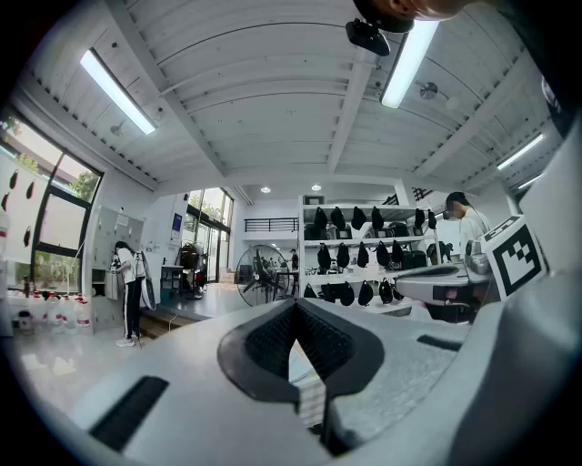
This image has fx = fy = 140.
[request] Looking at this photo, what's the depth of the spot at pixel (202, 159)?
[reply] About 203cm.
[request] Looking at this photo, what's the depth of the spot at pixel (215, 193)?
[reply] About 541cm.
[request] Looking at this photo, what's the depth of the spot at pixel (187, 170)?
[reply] About 225cm.
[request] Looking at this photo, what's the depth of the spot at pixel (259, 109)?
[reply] About 132cm.
